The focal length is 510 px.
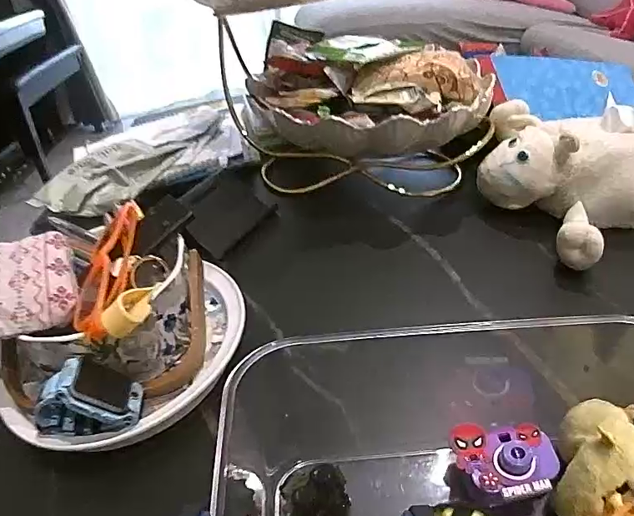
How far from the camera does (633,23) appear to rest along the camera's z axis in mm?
1553

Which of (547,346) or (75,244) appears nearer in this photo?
(547,346)

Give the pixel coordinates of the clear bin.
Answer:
(470, 331)

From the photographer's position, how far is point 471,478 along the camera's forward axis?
25.2cm

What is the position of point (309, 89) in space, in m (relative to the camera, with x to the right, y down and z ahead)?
(-0.007, -0.183, 0.536)

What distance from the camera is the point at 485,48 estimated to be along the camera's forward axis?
652mm

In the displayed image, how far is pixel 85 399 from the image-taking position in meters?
0.278

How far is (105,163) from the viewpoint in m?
0.461

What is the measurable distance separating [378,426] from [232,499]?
0.120m

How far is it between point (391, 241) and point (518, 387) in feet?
0.777

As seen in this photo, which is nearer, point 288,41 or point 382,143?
point 382,143

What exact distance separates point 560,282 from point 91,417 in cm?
38.4

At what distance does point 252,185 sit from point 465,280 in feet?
0.962

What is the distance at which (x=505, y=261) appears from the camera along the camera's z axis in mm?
445

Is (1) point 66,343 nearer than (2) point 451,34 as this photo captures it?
Yes

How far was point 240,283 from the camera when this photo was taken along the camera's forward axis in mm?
451

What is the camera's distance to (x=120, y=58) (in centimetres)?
236.1

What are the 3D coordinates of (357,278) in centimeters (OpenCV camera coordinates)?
(3.4, 1.7, 44.0)
